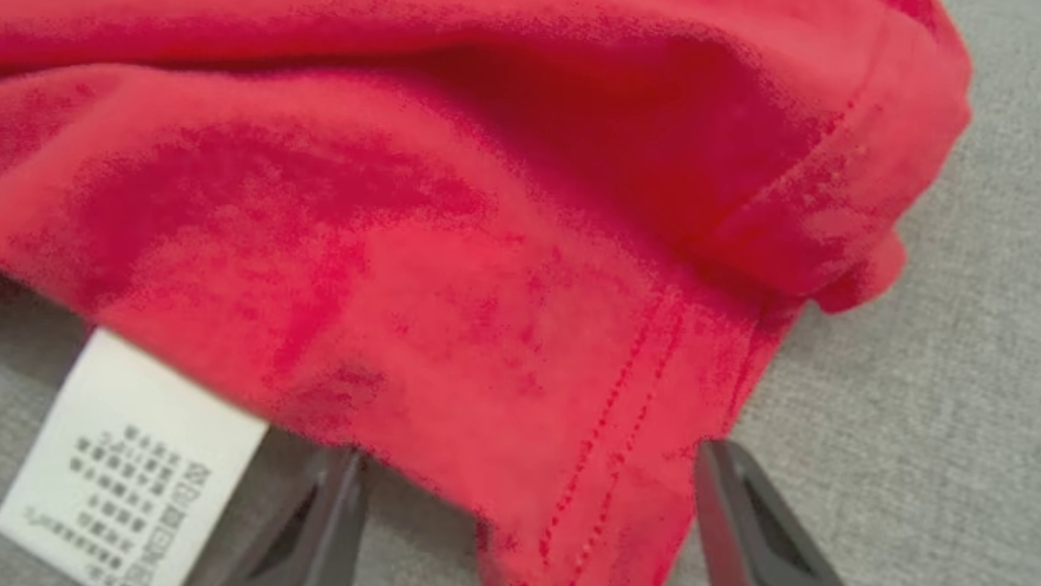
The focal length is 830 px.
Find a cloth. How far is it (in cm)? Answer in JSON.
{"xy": [442, 123], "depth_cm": 12.2}
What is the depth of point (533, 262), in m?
0.123
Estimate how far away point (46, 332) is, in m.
0.138
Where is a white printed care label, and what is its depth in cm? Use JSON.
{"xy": [144, 444], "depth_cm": 10.7}
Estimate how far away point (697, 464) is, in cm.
10.4
